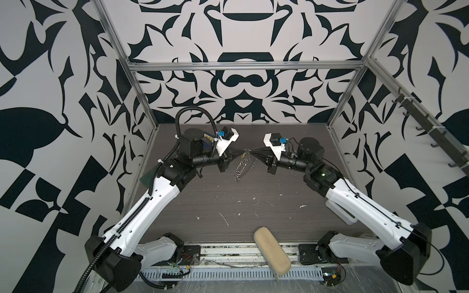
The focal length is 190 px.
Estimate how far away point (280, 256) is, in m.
0.727
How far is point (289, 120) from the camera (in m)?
1.256
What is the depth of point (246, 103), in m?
1.158
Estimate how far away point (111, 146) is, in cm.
85.0
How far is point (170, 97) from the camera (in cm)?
110.6
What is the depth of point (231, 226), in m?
0.833
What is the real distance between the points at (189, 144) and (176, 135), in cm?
5.0
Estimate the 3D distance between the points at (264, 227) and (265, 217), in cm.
6.7
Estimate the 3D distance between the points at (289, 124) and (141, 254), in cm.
104.1
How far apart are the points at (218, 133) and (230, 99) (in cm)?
63.7
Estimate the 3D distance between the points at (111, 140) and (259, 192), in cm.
74.4
